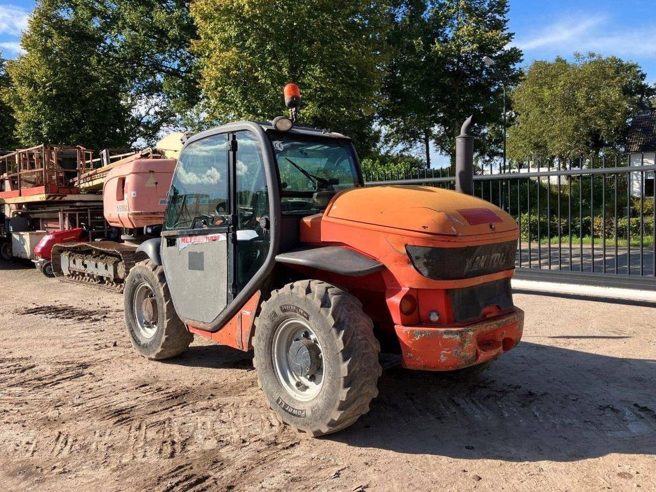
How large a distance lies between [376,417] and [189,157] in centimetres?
274

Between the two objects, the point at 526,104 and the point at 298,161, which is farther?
the point at 526,104

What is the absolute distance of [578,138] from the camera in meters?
31.7

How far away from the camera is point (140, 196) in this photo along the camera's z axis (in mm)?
9258

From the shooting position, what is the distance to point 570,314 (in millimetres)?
7371

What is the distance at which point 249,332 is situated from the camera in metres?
4.16

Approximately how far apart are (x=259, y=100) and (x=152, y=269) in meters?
9.23

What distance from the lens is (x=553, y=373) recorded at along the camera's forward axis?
4.97m

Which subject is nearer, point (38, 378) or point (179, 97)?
point (38, 378)

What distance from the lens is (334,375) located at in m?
3.43

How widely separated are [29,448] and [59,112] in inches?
872

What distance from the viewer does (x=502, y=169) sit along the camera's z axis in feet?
29.6

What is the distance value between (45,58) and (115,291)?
16.9 metres

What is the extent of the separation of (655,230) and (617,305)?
3.71 feet

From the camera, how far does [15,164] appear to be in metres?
15.8

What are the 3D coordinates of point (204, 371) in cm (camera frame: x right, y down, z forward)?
(-115, 117, 520)

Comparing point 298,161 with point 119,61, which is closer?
point 298,161

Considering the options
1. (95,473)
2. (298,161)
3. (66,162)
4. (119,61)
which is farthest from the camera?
(119,61)

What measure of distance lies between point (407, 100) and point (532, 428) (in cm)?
2783

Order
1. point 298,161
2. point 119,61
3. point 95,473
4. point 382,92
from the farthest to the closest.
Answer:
1. point 382,92
2. point 119,61
3. point 298,161
4. point 95,473

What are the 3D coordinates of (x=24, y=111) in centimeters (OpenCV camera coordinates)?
(-1251, -555, 2294)

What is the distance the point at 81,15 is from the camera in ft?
79.4

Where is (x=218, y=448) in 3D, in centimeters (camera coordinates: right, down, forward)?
(-70, 130, 357)
